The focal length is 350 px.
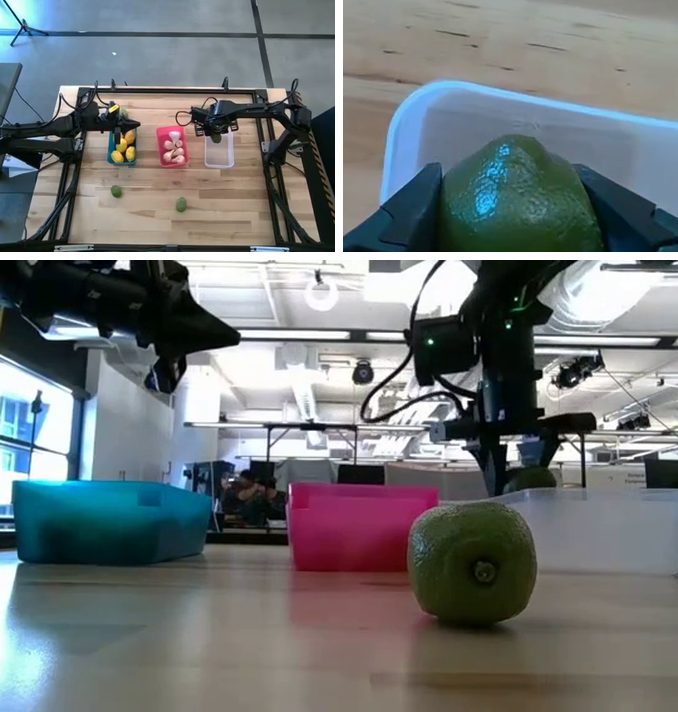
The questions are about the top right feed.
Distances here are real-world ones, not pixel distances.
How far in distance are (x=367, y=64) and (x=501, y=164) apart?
0.341ft

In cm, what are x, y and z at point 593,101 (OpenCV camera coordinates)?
(4.2, -1.2, 17.9)

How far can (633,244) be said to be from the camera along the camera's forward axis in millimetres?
72

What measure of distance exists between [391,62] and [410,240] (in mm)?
116

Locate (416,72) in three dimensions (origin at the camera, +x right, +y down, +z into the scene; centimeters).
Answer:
(-4.5, -2.5, 16.1)

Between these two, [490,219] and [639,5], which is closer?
[490,219]

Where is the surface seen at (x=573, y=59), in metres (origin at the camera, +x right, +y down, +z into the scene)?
(0.031, -0.033, 0.173)

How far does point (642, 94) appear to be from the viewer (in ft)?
0.599

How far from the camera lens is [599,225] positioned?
0.086 metres

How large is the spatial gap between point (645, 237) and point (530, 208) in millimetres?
24

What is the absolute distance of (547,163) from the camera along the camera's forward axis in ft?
0.290

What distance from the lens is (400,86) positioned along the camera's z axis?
0.528 feet

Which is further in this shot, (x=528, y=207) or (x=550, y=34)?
(x=550, y=34)

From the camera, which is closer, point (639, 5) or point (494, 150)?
point (494, 150)

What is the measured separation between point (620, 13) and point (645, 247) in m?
0.133

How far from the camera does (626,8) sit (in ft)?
0.563

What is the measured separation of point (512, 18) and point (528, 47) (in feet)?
0.051

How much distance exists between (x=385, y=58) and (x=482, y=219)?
10.9cm

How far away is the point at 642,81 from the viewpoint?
181 millimetres

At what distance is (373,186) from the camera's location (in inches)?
6.66

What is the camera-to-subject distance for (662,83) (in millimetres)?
183
